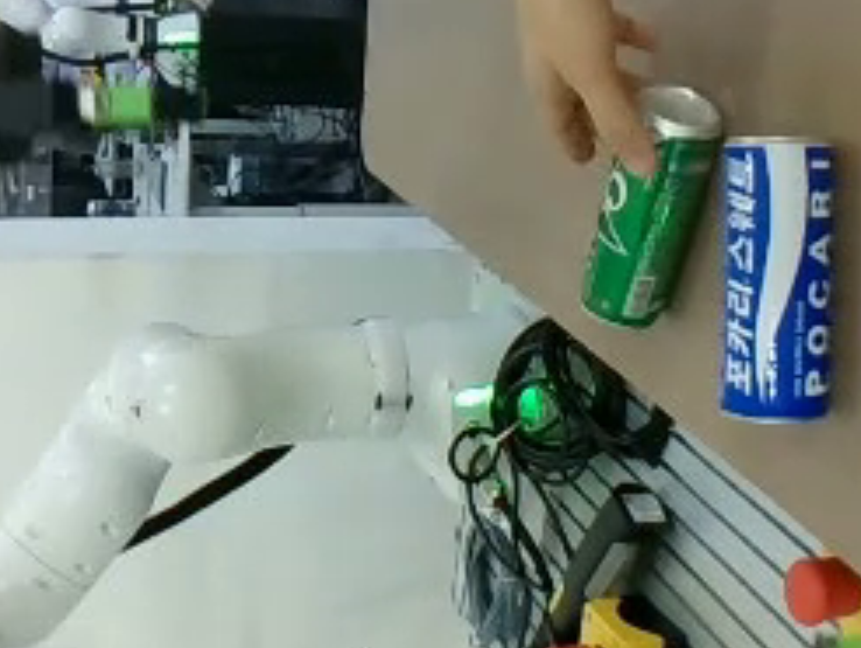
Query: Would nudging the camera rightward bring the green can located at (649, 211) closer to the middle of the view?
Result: Yes.
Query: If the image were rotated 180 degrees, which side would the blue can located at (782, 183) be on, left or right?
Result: Left.
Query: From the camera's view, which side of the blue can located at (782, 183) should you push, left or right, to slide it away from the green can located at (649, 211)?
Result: Left.
